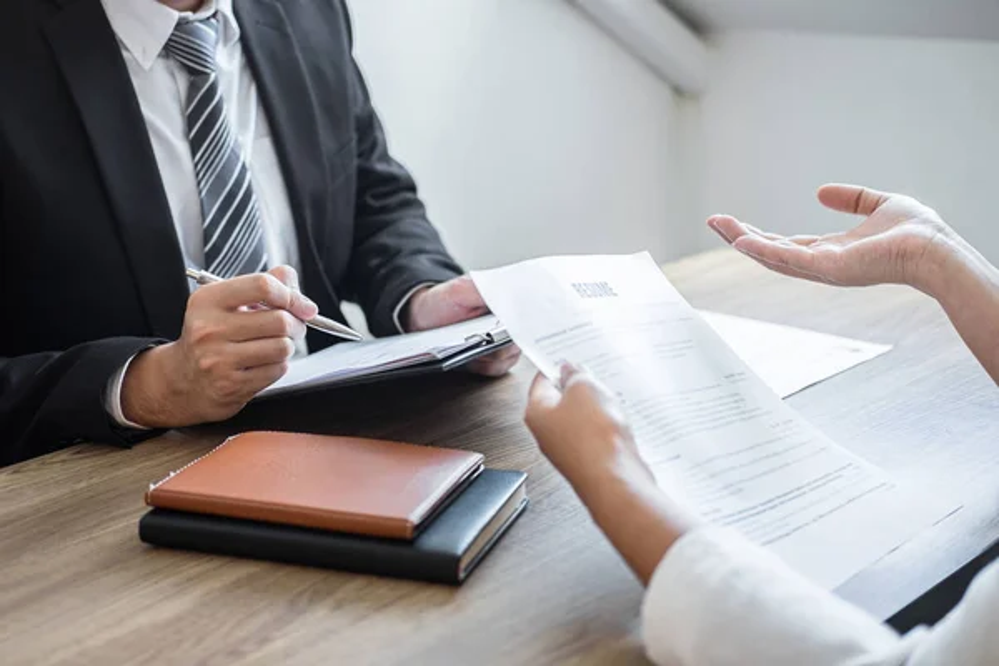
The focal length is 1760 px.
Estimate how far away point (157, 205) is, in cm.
131.6
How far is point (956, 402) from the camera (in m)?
1.20
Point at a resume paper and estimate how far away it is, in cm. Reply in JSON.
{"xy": [706, 413], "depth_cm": 106.1}
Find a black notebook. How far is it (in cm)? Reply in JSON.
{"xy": [352, 550], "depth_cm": 95.5}
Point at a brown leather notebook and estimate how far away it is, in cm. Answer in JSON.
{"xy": [320, 483], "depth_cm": 99.6}
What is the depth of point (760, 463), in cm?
102.9
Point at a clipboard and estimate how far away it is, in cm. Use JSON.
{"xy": [392, 357], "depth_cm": 113.1}
